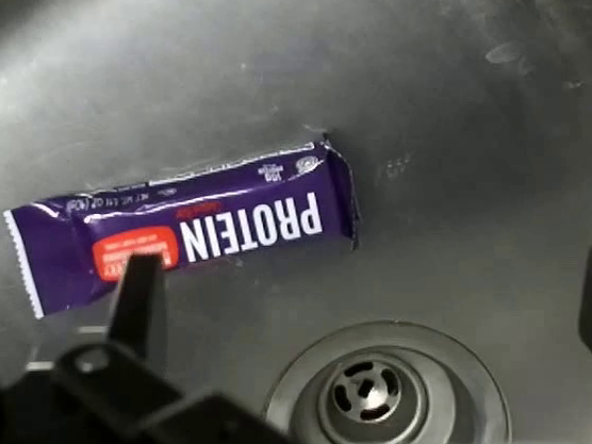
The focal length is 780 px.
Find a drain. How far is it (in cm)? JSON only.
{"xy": [388, 387], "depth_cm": 36.3}
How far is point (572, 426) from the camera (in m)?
0.359
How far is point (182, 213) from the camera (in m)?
0.315
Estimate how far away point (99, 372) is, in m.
0.109
